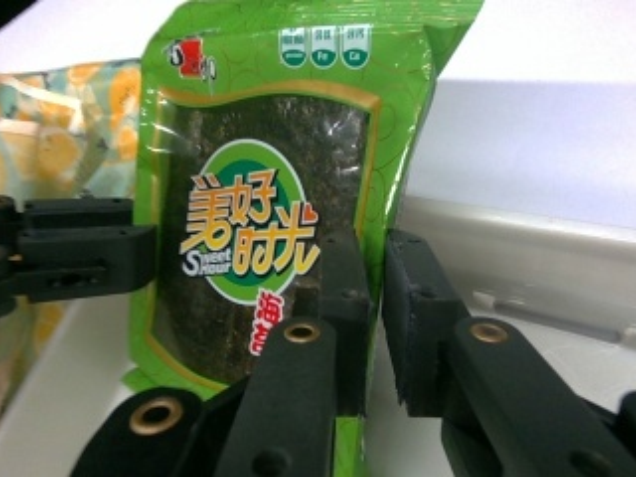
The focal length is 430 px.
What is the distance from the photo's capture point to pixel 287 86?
0.107 metres

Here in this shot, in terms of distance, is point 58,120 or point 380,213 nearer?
point 380,213

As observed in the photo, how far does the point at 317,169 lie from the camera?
0.102 m

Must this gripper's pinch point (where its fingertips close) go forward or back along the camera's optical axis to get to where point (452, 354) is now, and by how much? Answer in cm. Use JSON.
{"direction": "back", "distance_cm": 4.3}

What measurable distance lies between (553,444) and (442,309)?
2.8 cm

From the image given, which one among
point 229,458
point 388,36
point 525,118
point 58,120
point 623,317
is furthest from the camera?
point 58,120

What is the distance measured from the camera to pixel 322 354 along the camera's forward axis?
6.3 cm

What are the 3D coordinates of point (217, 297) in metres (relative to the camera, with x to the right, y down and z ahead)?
(-0.031, 0.018, 0.134)

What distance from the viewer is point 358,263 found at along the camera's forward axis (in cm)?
8.5

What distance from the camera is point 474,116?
17.8 cm

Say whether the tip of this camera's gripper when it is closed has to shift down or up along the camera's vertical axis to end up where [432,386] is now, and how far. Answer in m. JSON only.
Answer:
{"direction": "down", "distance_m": 0.020}

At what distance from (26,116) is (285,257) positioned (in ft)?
0.988

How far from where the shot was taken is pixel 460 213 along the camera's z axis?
0.132 meters

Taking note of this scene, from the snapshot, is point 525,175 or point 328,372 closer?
point 328,372

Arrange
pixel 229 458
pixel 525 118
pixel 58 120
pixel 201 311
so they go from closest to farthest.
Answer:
pixel 229 458, pixel 201 311, pixel 525 118, pixel 58 120

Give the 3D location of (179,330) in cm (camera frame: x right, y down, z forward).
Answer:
(-4.7, 3.2, 15.0)

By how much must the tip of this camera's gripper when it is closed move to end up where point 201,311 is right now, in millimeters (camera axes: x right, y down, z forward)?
(-51, 18, 33)

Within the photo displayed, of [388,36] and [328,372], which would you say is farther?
[388,36]

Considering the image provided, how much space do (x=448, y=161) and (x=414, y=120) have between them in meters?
0.091

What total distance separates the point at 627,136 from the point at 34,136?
0.240 metres

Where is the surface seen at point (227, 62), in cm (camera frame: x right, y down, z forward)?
(-2.4, -4.8, 11.8)

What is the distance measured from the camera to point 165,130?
14.2 cm

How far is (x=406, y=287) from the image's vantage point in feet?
0.250

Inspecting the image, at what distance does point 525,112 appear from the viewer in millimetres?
169

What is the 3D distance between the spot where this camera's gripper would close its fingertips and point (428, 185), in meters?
0.073

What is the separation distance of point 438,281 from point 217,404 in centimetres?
4.2

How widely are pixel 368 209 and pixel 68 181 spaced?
0.183 meters
